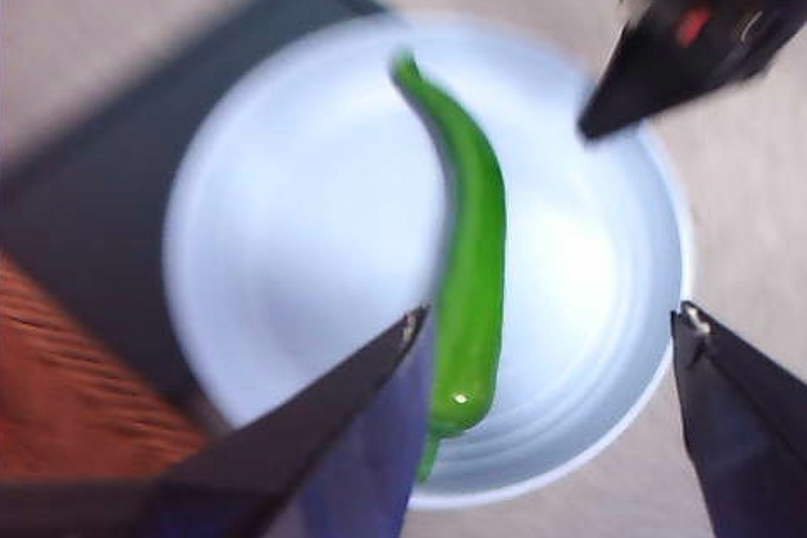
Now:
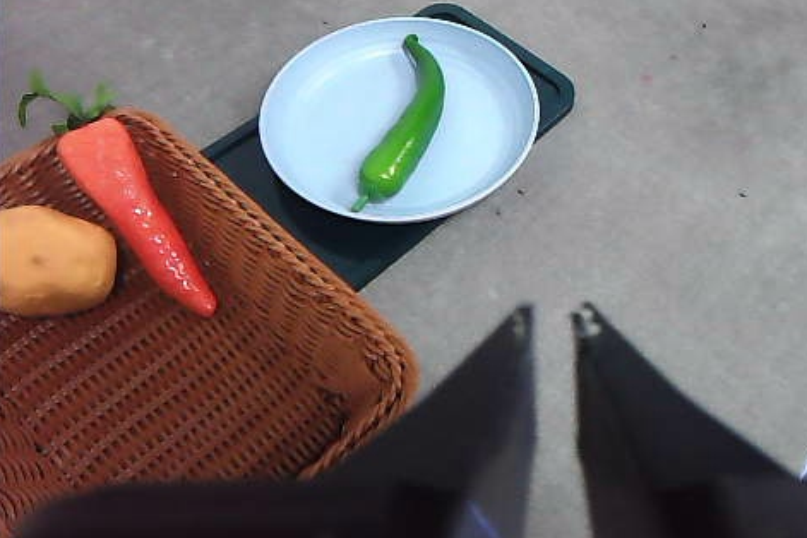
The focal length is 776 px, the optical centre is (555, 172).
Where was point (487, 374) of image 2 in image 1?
on the gripper
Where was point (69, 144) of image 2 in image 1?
out of view
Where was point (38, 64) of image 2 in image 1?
out of view
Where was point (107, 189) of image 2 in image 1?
out of view
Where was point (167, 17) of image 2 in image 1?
out of view
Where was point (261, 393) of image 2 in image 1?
out of view
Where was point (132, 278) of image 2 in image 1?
out of view
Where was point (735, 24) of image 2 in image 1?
out of view
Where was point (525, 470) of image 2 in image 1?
on the gripper
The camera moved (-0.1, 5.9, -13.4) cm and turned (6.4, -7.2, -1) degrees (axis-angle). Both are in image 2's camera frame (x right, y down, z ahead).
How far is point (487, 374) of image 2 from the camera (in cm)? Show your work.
In image 1: it moves with the camera, so can't triangulate
Estimated depth ≈ 10.2 cm
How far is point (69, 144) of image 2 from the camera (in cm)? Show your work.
In image 1: out of view, so can't triangulate
Estimated depth ≈ 46.4 cm
